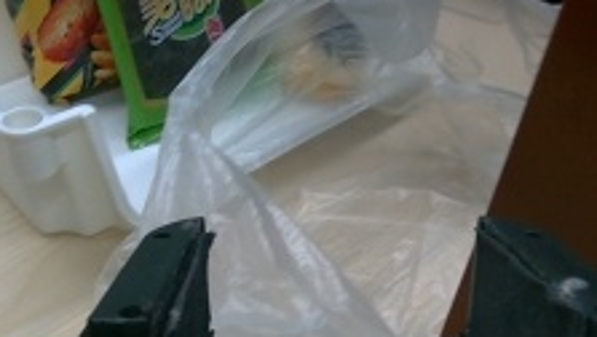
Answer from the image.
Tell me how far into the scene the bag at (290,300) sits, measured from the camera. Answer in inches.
approximately 6.0 inches
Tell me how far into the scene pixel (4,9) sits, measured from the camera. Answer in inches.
approximately 14.7 inches
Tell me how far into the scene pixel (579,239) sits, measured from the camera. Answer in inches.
approximately 5.6 inches
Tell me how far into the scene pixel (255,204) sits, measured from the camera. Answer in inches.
approximately 6.7 inches
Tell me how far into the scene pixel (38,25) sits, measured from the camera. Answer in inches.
approximately 13.4 inches
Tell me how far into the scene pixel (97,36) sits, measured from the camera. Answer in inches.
approximately 13.6 inches
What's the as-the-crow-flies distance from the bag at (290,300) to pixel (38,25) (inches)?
approximately 10.5 inches
